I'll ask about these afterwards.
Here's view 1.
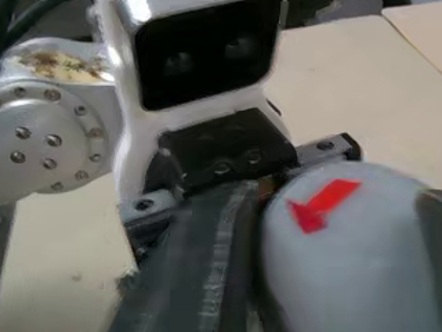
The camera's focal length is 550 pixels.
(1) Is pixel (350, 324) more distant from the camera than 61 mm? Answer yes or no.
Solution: yes
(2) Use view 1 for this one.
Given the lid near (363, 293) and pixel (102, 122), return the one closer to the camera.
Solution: the lid near (363, 293)
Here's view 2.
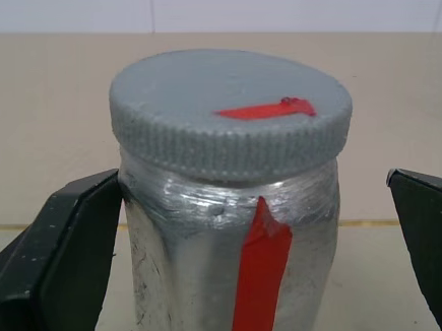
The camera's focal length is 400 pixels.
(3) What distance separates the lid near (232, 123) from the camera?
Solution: approx. 68 mm
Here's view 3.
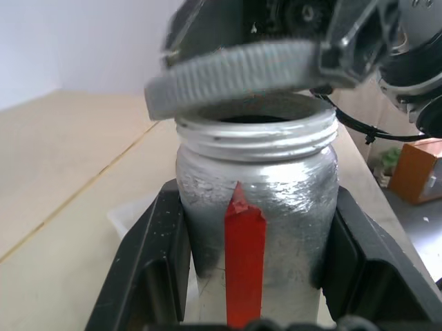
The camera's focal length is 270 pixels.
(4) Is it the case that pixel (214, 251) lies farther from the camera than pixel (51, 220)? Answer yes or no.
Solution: no
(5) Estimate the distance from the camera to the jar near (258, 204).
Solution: approx. 60 mm
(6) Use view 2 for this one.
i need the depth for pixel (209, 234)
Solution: approx. 74 mm
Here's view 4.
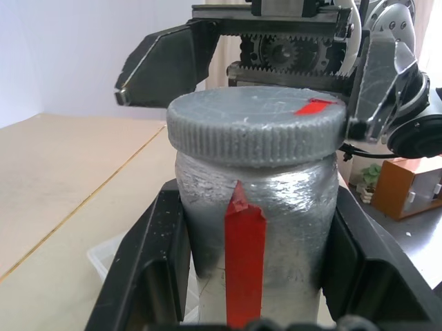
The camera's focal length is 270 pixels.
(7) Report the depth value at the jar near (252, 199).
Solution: approx. 59 mm
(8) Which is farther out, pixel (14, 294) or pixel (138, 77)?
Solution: pixel (14, 294)
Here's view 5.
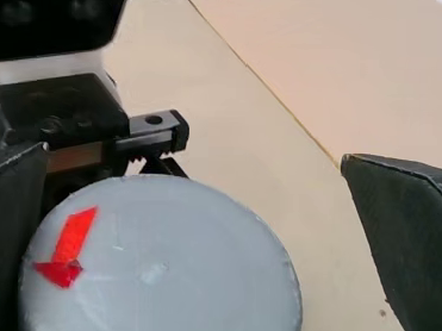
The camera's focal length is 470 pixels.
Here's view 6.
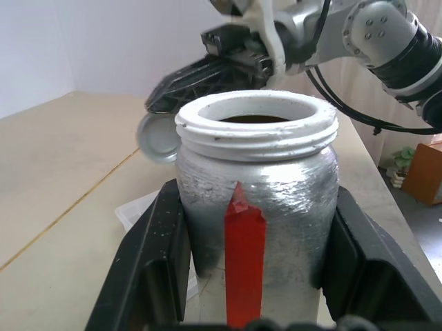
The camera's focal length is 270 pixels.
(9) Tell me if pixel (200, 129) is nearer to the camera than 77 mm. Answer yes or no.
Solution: yes
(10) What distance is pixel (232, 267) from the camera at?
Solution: approx. 65 mm
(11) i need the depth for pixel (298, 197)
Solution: approx. 61 mm
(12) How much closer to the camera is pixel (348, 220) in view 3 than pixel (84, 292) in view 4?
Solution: 169 mm
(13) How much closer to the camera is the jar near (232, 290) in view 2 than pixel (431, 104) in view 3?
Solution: 143 mm
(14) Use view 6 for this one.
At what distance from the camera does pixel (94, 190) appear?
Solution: approx. 355 mm
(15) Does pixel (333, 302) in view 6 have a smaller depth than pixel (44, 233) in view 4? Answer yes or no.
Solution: yes
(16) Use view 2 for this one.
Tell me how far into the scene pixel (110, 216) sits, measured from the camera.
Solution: approx. 82 mm
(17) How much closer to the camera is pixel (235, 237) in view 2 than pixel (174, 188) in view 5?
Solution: 23 mm
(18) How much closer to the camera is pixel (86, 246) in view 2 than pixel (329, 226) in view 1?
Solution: 25 mm
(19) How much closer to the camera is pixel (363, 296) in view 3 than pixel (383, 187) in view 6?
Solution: 275 mm
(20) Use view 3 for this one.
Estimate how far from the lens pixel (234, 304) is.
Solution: approx. 71 mm
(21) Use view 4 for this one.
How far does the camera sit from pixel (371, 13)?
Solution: approx. 191 mm
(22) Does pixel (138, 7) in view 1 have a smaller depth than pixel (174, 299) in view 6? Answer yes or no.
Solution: no
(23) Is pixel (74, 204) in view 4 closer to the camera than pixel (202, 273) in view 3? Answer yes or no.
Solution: no
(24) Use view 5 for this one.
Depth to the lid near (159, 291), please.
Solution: approx. 80 mm
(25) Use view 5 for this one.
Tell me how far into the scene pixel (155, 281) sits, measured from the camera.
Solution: approx. 81 mm
